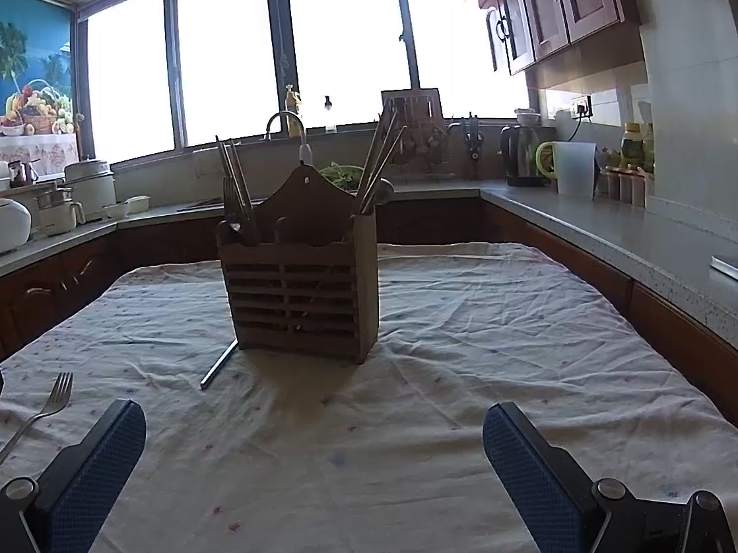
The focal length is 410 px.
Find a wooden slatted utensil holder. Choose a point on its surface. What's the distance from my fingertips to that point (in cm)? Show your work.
Where the fingertips would meet: pixel (314, 397), depth: about 12.9 cm
Wooden slatted utensil holder: pixel (304, 292), depth: about 38.3 cm
Forward = object depth - fingertip depth = 38.3 - 12.9 = 25.4 cm
Right of the fingertips: about -0.7 cm
Down from the fingertips: about -3.0 cm
Straight-line distance = sqrt(forward^2 + right^2 + down^2) = sqrt(25.4^2 + (-0.7)^2 + (-3.0)^2) = 25.6 cm
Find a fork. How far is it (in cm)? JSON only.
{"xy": [63, 387], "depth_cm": 35.9}
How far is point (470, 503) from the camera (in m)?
0.20
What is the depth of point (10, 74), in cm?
150.8
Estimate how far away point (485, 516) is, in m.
0.19
